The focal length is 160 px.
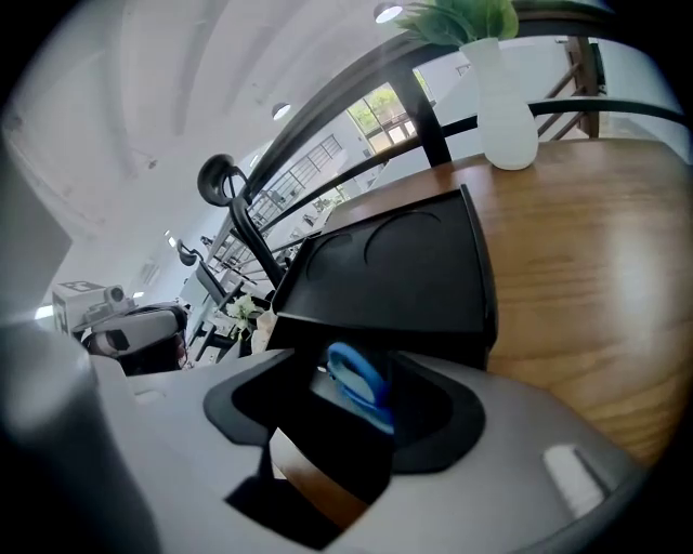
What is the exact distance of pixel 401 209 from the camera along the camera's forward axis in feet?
0.56

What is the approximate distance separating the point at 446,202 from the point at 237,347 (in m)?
0.61

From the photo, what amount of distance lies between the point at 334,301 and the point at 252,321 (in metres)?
0.91

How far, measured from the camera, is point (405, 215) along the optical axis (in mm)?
166

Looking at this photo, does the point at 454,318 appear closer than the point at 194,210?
Yes

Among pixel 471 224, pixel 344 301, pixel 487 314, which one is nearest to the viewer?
pixel 487 314

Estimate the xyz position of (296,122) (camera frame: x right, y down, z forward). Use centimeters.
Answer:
(-13.1, -41.9, 35.8)

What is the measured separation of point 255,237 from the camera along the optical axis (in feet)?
1.32

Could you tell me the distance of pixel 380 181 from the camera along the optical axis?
1.85 meters

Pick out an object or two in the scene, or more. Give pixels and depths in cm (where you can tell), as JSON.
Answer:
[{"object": "black container", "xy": [394, 277], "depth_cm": 13.5}, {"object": "blue-handled scissors", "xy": [360, 387]}]

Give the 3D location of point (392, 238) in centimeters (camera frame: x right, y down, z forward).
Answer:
(5.1, -3.4, 16.1)

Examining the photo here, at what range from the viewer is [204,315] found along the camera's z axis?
4.407ft

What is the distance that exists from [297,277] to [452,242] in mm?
202

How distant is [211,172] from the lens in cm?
37.4

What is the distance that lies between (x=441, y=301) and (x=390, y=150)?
17.65 inches

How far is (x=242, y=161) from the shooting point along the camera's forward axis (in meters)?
3.93

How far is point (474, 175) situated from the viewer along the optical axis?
217mm

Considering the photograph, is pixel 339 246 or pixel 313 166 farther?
pixel 313 166
